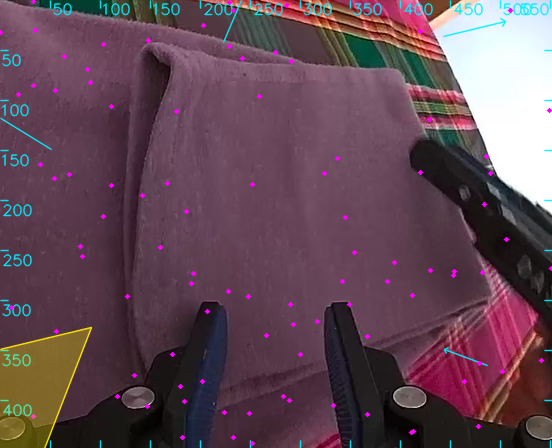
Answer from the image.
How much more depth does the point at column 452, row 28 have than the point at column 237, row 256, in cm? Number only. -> 116.7
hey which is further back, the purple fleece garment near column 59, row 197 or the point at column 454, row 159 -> point at column 454, row 159
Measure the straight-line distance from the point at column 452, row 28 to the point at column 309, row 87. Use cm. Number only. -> 141.3
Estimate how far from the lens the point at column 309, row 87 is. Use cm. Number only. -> 17.6
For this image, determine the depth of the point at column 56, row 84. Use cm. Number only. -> 11.5
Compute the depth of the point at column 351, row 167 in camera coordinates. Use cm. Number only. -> 18.3
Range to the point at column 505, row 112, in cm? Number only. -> 120.5
